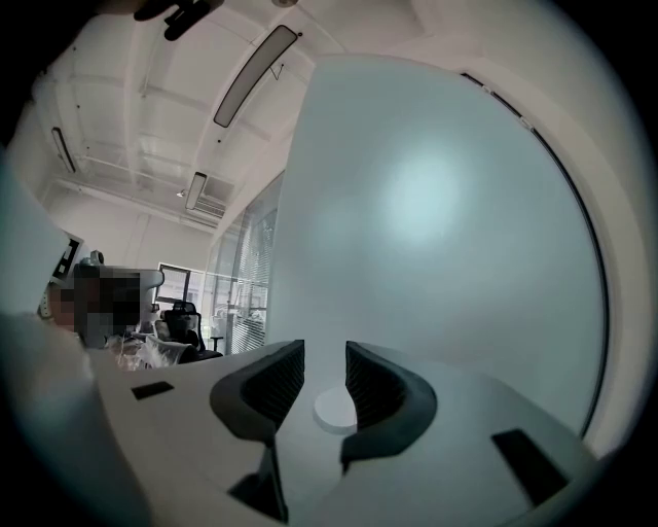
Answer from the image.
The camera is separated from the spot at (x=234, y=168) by 2.6 m.
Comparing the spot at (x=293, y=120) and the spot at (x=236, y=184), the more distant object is the spot at (x=236, y=184).
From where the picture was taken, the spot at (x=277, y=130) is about 2.0 m away.
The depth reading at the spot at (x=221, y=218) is 3.2 m.
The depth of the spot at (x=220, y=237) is 2.7 m.
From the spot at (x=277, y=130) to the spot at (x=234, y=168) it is 1.2 m.
